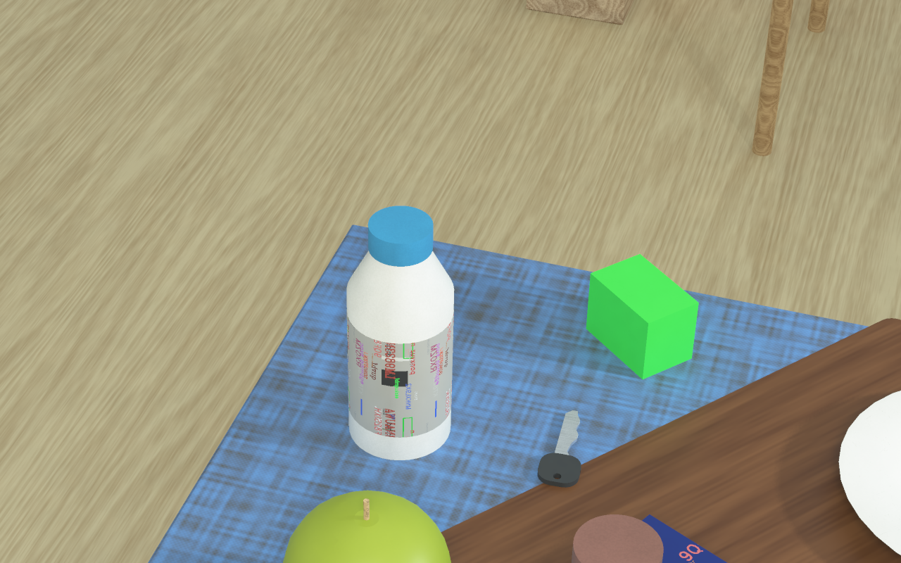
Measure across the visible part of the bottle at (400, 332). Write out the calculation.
Physical size: about 5.0 cm
Opposite edges: (347, 332), (452, 332)
Size in the image = 452 - 347 = 105 px
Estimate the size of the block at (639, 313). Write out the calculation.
Physical size: about 6.8 cm
Opposite edges: (593, 271), (690, 358)
Size in the image = sqrt((690 - 593)^2 + (358 - 271)^2) = 130 px
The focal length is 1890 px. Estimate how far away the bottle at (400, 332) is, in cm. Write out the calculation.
Depth = focal length * physical size / size in the image = 1890 * 5.0 / 105 = 90.0 cm
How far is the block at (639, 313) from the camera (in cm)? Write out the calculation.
Depth = focal length * physical size / size in the image = 1890 * 6.8 / 130 = 98.9 cm
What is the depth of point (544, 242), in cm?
252.9
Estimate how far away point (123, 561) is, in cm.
204.8
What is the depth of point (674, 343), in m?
0.974
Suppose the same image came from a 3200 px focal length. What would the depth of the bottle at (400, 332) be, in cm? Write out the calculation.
Depth = focal length * physical size / size in the image = 3200 * 5.0 / 105 = 152.4 cm
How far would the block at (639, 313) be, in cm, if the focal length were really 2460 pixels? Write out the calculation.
Depth = focal length * physical size / size in the image = 2460 * 6.8 / 130 = 128.7 cm
